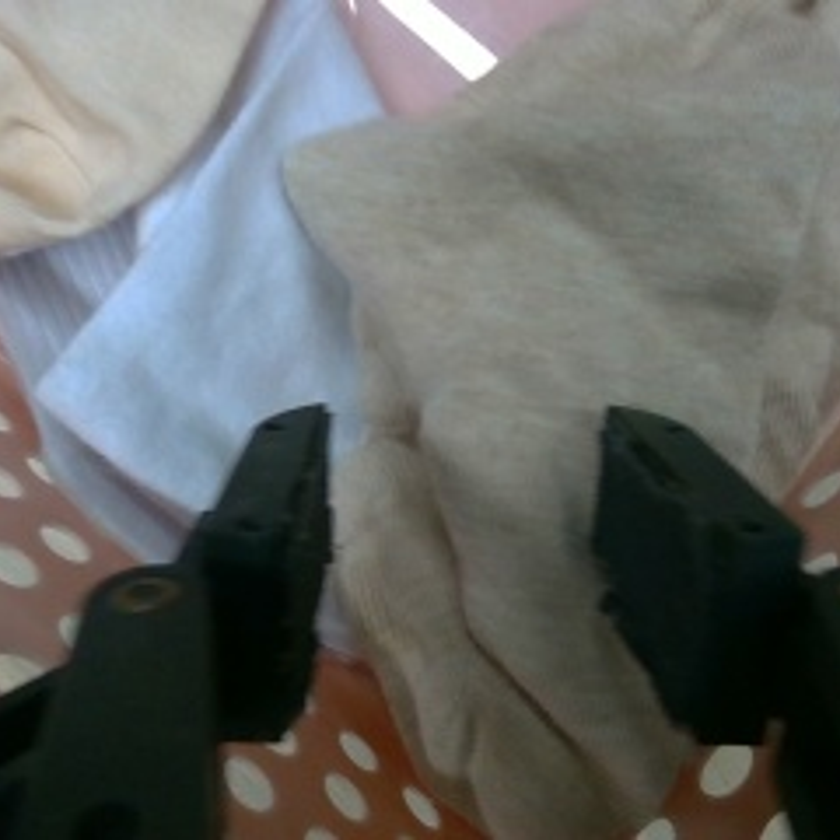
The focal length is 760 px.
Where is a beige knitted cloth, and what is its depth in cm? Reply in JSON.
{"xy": [649, 232], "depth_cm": 10.8}
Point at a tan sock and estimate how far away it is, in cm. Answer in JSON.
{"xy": [15, 113], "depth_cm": 13.7}
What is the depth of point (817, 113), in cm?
10.4
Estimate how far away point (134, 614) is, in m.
0.066
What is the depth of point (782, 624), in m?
0.068
